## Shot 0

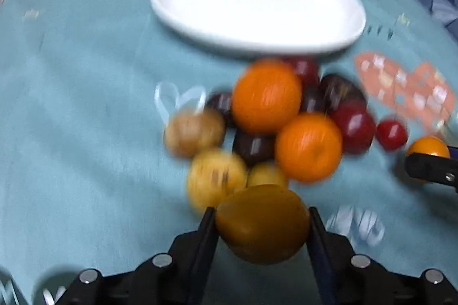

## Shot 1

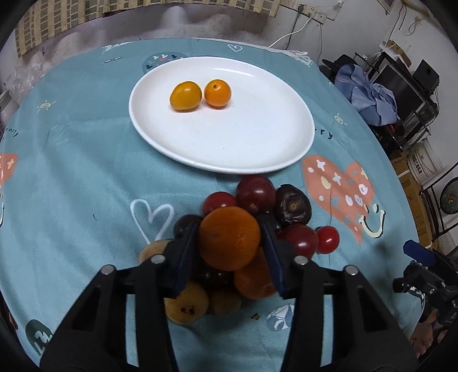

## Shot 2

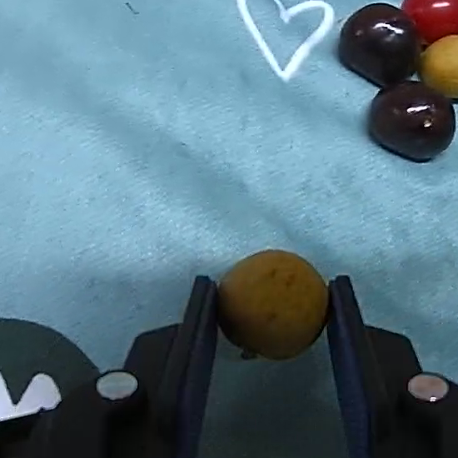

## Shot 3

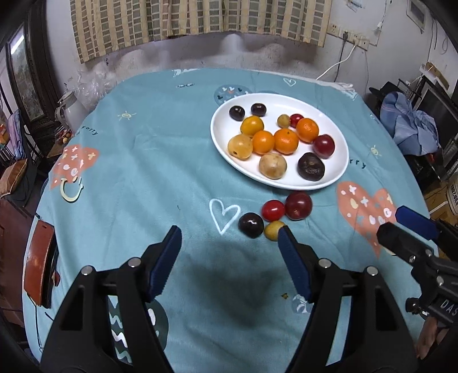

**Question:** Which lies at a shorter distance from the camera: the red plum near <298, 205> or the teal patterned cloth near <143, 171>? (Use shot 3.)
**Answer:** The red plum.

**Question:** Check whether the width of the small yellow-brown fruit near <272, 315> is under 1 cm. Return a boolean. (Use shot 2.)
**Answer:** False

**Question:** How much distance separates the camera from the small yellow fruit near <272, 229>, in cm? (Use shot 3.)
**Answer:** Around 20.1 cm.

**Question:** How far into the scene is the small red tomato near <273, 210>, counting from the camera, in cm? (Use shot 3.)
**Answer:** Around 21.2 cm.

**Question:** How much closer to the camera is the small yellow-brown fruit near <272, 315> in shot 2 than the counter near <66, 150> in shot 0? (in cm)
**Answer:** 5.5 cm.

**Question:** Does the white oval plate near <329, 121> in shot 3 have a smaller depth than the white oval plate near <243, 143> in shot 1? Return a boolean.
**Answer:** False

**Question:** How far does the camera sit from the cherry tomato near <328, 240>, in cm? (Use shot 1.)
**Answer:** Around 15.4 cm.

